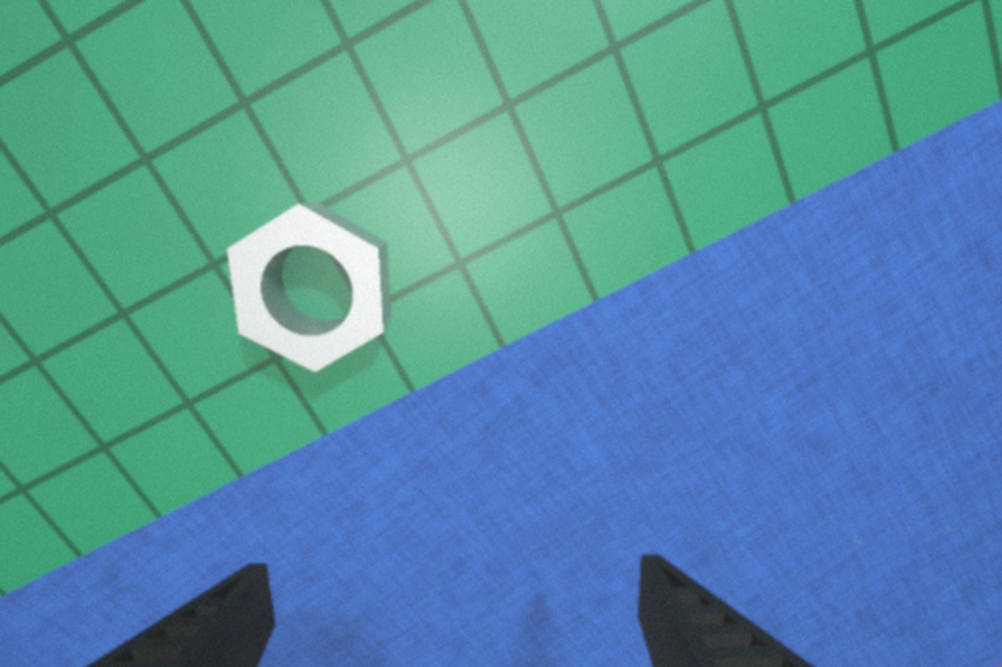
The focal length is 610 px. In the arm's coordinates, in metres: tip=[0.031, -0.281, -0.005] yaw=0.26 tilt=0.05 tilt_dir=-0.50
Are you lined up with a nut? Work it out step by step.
Nut: pixel (274, 305)
Spot straight below the gripper: (460, 462)
Offset right in the picture ≈ -0.049 m
Offset up in the picture ≈ 0.056 m
Picture right, in the arm's axes = (cos(yaw), sin(yaw)) = (cos(0.26), sin(0.26)) = (0.966, 0.257)
Picture up, in the arm's axes = (-sin(yaw), cos(yaw)) = (-0.257, 0.966)
Move = offset right × picture right + offset up × picture up = -0.049 × (0.966, 0.257) + 0.056 × (-0.257, 0.966) = (-0.062, 0.042) m
Goal = tip + move = (0.031, -0.281) + (-0.062, 0.042) = (-0.031, -0.239) m
Distance to move = √((-0.062)² + 0.042²) = 0.075 m
Lined up (within 0.02 m)? 0.075 ≥ 0.02, so no
